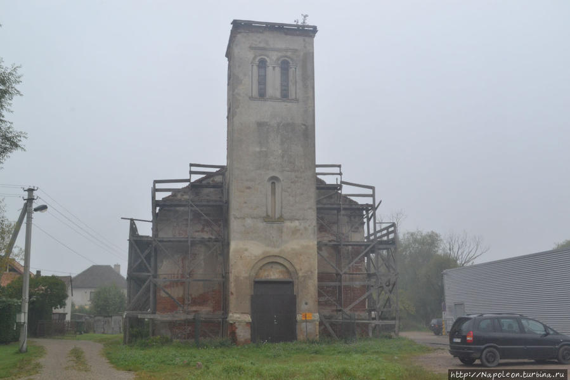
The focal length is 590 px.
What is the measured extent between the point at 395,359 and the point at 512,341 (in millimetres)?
4435

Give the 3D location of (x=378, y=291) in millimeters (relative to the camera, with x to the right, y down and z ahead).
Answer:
(5047, 5457, 31688)

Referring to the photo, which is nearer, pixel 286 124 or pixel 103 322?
pixel 286 124

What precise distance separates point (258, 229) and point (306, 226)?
2374 mm

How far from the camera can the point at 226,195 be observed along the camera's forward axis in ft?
100

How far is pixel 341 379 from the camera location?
49.0 feet

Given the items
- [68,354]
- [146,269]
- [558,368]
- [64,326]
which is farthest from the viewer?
[64,326]

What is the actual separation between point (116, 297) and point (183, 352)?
4516 centimetres

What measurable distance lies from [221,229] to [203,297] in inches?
142

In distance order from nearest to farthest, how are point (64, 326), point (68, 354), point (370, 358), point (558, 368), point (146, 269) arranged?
point (558, 368), point (370, 358), point (68, 354), point (146, 269), point (64, 326)

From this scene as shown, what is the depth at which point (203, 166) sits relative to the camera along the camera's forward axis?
103 ft

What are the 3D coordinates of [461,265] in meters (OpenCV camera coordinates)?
(19.06, 8.16, 63.72)

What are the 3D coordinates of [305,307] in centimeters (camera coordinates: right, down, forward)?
(99, 559, 2794)

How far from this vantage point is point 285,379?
1513 centimetres

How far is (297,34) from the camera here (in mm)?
30578

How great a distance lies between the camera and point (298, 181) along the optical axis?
2908 centimetres

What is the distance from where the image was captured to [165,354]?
22.4m

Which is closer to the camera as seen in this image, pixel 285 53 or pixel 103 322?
pixel 285 53

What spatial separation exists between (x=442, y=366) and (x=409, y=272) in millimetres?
51329

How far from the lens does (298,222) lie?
28688mm

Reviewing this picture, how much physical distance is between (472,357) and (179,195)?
59.2ft

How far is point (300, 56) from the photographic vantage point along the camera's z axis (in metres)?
30.4

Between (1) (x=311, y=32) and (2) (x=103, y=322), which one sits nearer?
(1) (x=311, y=32)
